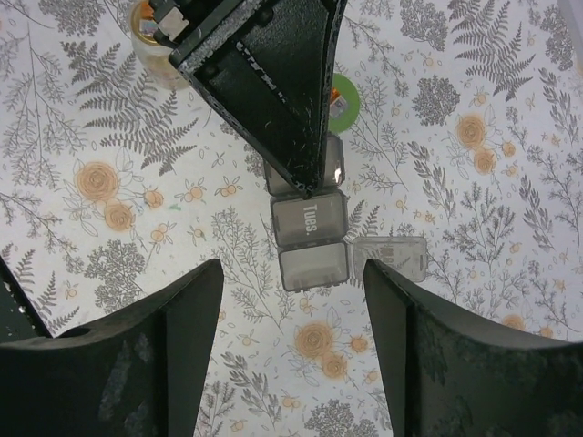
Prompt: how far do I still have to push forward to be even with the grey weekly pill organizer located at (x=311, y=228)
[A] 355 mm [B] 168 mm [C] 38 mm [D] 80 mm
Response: [C] 38 mm

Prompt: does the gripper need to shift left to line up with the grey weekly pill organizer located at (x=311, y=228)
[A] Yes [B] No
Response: [B] No

